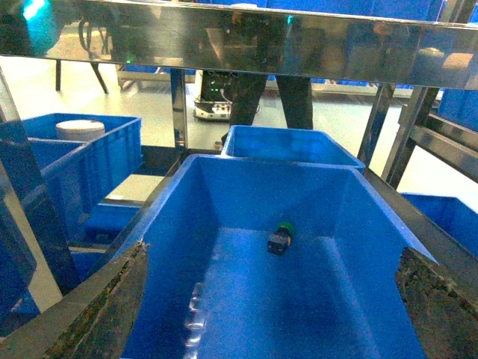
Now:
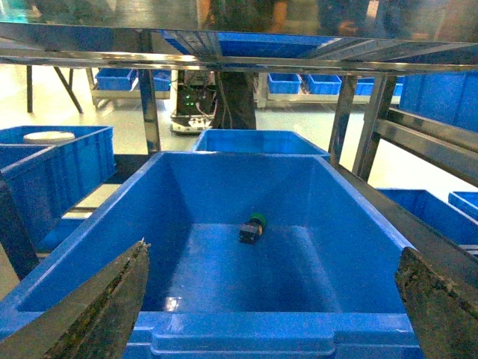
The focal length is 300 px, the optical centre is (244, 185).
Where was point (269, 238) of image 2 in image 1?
[297, 249]
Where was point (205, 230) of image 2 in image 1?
[233, 236]
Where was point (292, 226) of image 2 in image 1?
[321, 237]
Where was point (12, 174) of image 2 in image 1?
[51, 175]
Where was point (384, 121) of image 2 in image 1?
[421, 128]
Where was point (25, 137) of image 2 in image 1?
[57, 126]
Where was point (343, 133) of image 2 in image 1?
[376, 137]
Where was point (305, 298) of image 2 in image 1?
[335, 320]
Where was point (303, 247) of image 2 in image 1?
[332, 262]
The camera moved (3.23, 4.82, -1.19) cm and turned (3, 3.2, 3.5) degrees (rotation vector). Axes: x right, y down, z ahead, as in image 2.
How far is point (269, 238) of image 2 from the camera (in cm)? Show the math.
Match in image 1: (297, 249)
Lens distortion: small
Without the rotation = (297, 249) rotated by (-3, -3.2, -3.5) degrees = (285, 262)
Shift in y = 262 - 238 = 24 px
Pixels from centre = 262 - 185 = 77 px
Depth = (focal length * move down - pixels from centre * move ahead) / shift = (300 * 4.82 - 77 * (-1.19)) / 24 = (1446 - (-91.63)) / 24 = 1537.63 / 24 = 64.1 cm
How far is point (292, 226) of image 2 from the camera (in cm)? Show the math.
Match in image 1: (321, 237)
Lens distortion: small
Without the rotation = (321, 237) rotated by (-3, -3.2, -3.5) degrees = (308, 248)
Shift in y = 248 - 226 = 22 px
Pixels from centre = 248 - 185 = 63 px
Depth = (focal length * move down - pixels from centre * move ahead) / shift = (300 * 4.82 - 63 * (-1.19)) / 22 = (1446 - (-74.97)) / 22 = 1520.97 / 22 = 69.1 cm
